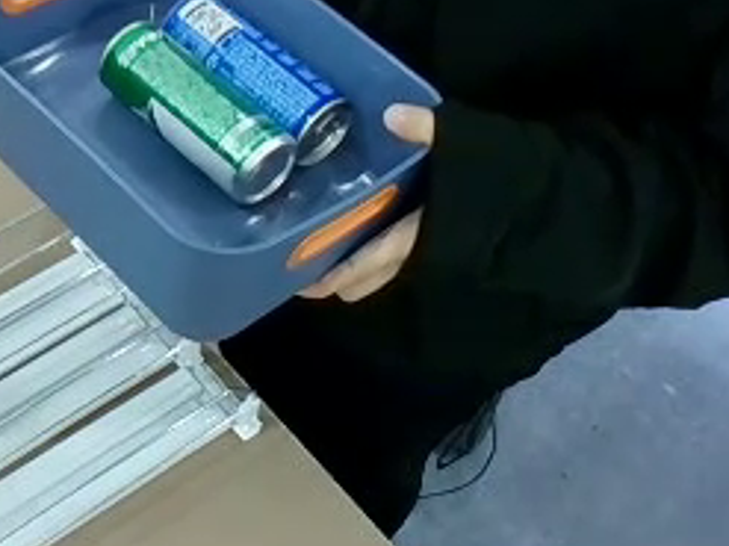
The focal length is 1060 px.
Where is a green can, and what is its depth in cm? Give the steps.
Pixel: (240, 149)
Edges: (171, 142), (221, 84)
Size in pixels = sqrt((221 - 171)^2 + (142 - 84)^2) = 77 px
Actual size ≈ 4.8 cm
Distance from the camera = focal length * actual size / size in pixels = 1060 * 4.8 / 77 = 66.1 cm
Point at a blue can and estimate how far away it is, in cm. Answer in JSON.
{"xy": [234, 48], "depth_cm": 63.7}
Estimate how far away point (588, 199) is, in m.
0.57
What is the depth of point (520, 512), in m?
1.85
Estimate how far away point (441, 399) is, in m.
0.95
